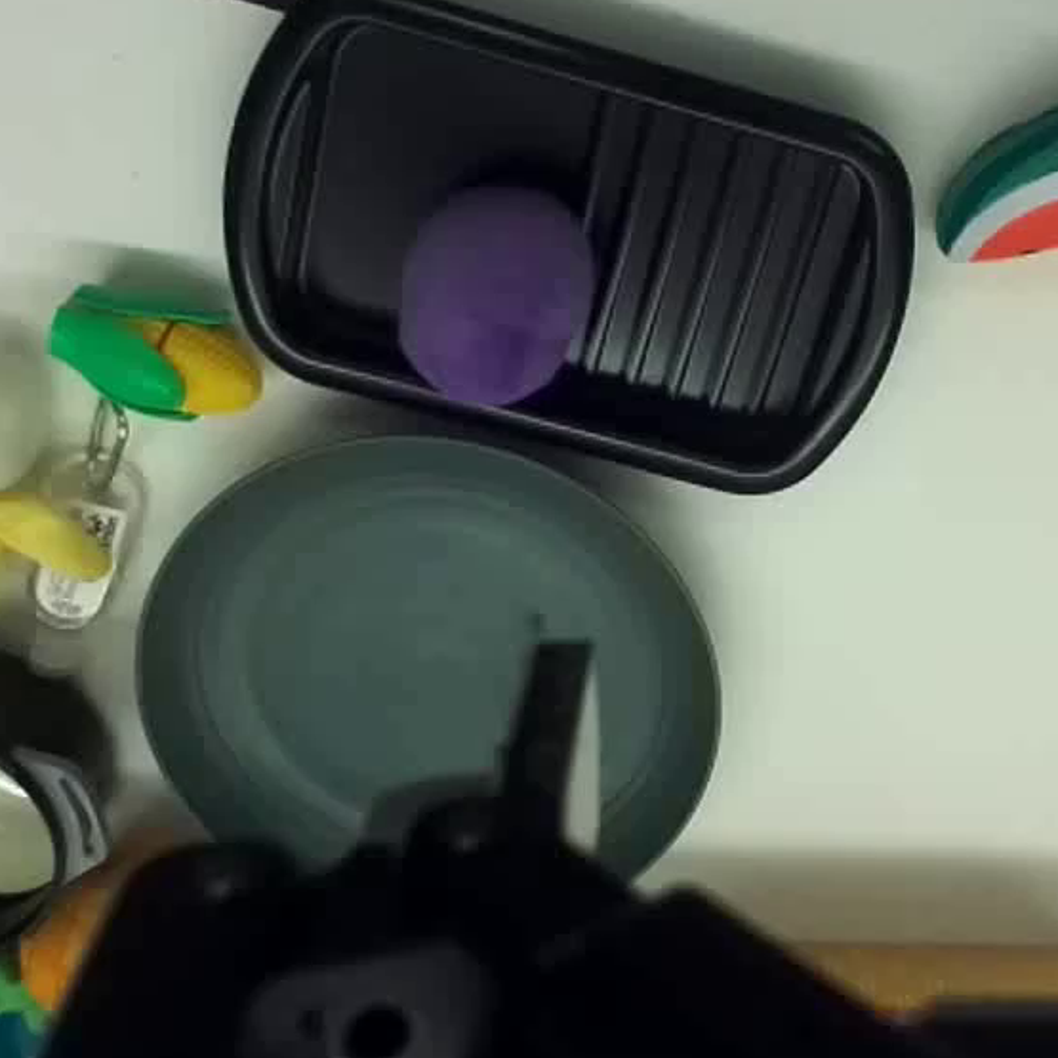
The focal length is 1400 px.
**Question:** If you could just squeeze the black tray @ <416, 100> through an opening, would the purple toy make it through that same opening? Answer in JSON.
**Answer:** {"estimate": "yes"}

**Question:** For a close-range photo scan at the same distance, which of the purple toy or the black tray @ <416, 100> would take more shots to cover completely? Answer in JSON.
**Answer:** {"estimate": "the black tray"}

